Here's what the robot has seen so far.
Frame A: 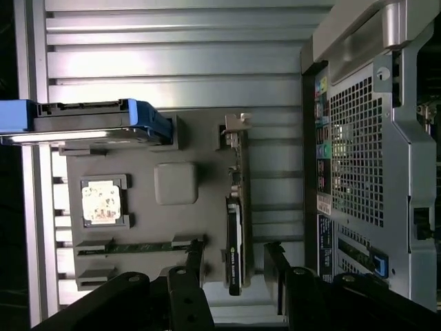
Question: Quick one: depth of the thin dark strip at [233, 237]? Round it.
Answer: About 25 cm.

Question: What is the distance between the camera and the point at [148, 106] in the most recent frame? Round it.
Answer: About 18 cm.

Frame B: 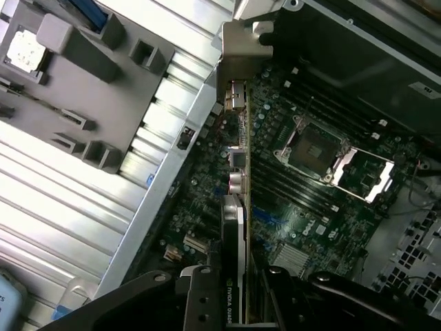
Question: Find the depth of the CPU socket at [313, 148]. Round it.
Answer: About 39 cm.

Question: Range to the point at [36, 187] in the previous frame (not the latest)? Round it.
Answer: About 33 cm.

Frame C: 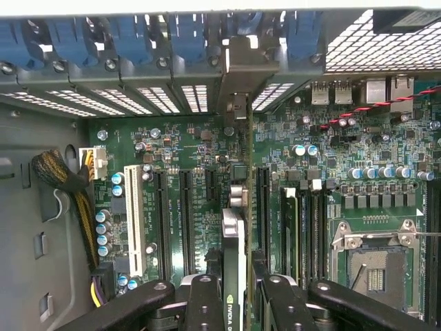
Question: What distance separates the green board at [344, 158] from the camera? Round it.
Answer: About 22 cm.

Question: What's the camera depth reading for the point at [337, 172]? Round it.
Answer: About 22 cm.

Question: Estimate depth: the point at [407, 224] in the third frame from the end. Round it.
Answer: About 17 cm.

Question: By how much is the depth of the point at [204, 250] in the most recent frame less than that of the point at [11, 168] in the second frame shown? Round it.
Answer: 18 cm.

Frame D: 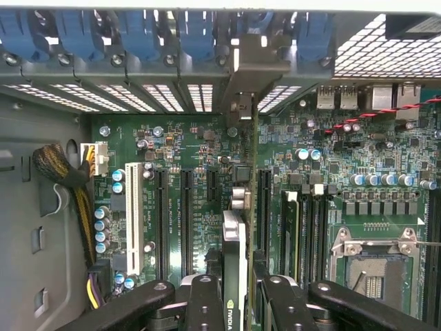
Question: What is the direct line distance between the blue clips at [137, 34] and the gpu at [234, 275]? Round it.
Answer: About 11 cm.

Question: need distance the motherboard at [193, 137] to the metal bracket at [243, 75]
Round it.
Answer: About 12 cm.

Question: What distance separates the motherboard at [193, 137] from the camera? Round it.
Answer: About 22 cm.

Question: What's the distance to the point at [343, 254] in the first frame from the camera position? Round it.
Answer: About 29 cm.

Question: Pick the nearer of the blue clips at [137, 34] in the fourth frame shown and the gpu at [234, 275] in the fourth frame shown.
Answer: The blue clips.

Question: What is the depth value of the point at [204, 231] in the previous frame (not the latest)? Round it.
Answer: About 22 cm.

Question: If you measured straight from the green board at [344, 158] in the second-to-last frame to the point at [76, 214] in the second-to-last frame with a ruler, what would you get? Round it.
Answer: About 22 cm.

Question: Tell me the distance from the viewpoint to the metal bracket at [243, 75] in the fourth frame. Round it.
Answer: About 10 cm.

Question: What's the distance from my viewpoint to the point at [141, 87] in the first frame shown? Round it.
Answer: About 33 cm.

